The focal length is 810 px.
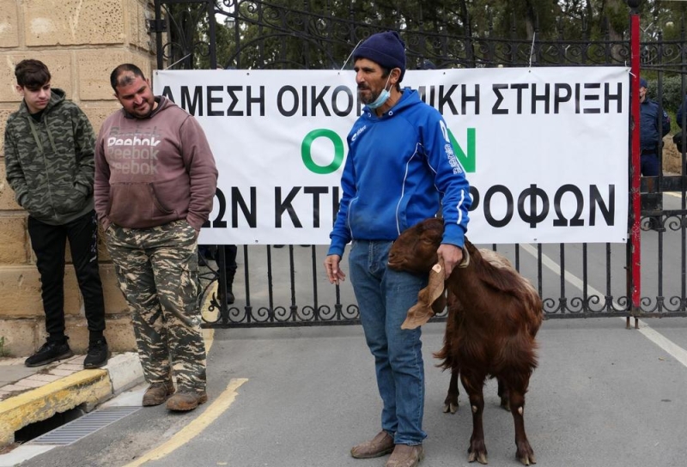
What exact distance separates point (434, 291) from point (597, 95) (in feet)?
11.3

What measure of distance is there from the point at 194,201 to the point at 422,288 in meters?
1.80

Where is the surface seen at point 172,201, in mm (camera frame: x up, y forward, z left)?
(205, 5129, 1089)

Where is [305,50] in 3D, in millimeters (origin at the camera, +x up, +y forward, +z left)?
(1510, 6645, 315)

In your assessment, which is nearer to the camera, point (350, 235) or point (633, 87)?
point (350, 235)

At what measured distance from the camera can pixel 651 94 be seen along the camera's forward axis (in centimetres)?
1908

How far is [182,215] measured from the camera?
17.0ft

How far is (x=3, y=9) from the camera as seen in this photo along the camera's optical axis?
6039 millimetres

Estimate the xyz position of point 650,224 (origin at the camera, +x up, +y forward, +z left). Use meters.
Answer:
(0.08, 6.98, -2.66)

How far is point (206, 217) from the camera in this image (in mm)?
5273

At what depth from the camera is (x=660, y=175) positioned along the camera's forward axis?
682 centimetres

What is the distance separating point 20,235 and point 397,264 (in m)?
3.50

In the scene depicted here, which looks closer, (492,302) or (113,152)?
(492,302)

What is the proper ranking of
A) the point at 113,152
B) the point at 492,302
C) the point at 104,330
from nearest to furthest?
the point at 492,302 → the point at 113,152 → the point at 104,330

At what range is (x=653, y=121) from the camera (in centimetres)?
917

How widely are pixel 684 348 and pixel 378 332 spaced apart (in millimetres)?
3204

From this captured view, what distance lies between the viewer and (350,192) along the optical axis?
4.45m

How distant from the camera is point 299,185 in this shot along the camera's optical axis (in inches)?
257

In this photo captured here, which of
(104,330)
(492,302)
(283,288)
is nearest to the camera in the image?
(492,302)

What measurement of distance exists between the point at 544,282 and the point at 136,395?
16.0 feet

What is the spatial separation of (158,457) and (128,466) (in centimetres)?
18

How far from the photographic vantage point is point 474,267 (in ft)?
13.5

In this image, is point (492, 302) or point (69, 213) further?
point (69, 213)
